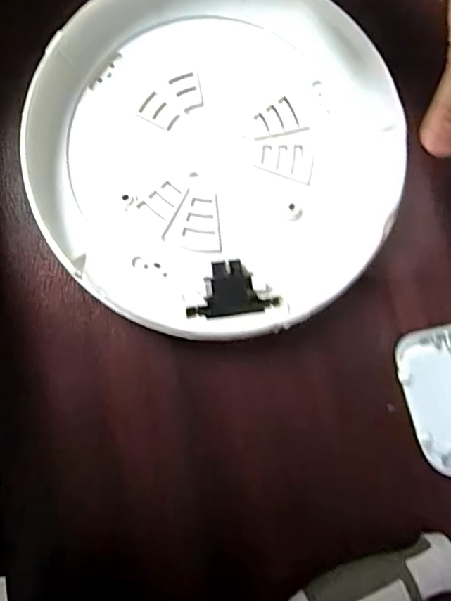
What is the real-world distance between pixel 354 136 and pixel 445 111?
8.1cm

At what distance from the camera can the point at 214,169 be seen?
29.0 cm

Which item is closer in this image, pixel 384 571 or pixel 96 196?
pixel 96 196

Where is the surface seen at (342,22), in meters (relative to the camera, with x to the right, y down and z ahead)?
(0.066, -0.157, 0.265)

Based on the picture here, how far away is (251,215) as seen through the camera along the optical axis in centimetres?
29.2

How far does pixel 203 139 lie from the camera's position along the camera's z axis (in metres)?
0.288

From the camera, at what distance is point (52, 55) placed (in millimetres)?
245

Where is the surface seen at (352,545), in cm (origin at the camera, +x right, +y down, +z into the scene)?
(6.2, 11.9, 32.5)

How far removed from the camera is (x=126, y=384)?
0.320 m

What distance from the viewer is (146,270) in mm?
295

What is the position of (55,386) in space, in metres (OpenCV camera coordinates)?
(-0.106, 0.046, 0.319)

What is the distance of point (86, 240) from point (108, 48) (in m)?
0.116

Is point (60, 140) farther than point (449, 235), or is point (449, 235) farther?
point (449, 235)

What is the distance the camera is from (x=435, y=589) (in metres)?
0.311

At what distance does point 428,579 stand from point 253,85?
26.9 centimetres

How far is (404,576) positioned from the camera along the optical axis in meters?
0.308

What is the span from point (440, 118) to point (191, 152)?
5.11 inches

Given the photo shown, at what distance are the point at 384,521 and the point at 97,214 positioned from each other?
8.93 inches

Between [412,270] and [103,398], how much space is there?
0.646 feet

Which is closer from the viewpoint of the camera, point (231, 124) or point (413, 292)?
point (231, 124)

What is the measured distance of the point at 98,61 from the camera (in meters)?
0.268
